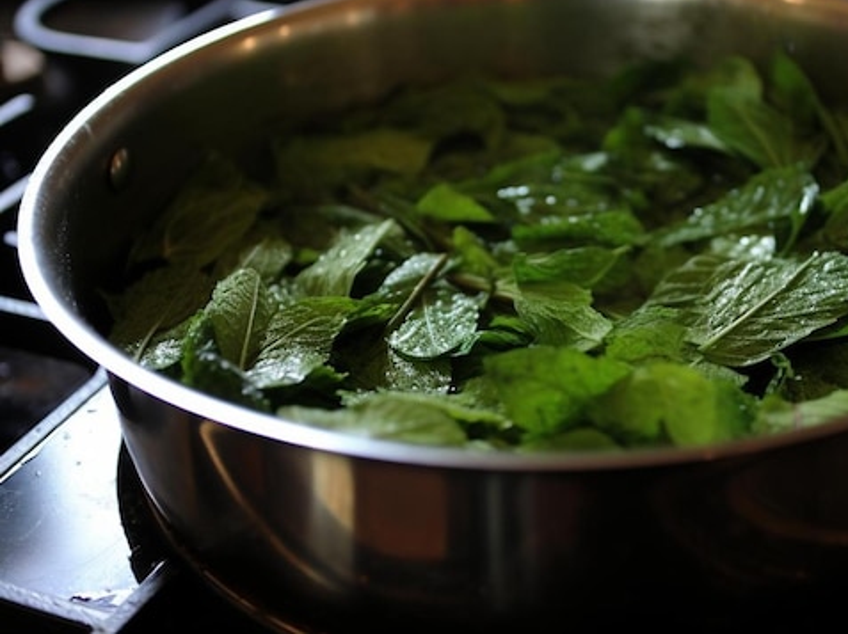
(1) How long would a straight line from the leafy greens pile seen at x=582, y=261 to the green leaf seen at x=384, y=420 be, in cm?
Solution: approx. 11.1cm
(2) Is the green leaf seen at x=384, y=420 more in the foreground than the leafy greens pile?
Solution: yes
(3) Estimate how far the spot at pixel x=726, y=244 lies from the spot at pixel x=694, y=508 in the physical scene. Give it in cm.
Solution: approx. 15.2cm
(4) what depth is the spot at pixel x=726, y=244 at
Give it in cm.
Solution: approx. 57.4cm
